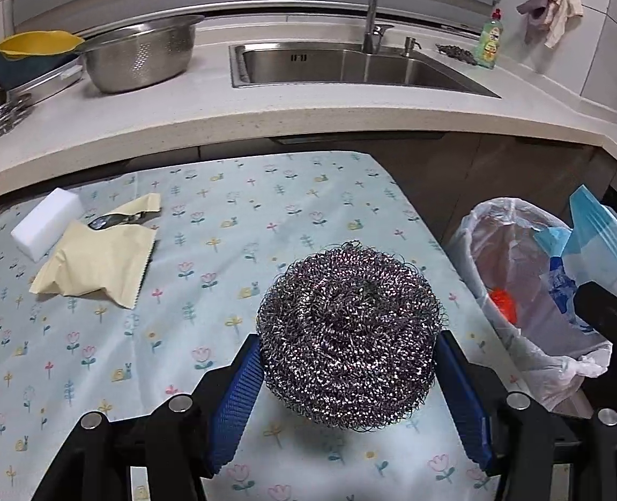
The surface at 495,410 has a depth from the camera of 6.7 cm.
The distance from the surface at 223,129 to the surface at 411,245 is 28.6 cm.
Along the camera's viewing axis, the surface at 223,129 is 41.5 cm out.
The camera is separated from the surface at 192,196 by 38.5 cm.
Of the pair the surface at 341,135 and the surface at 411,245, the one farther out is the surface at 341,135.
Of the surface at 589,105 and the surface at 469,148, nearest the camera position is the surface at 469,148.
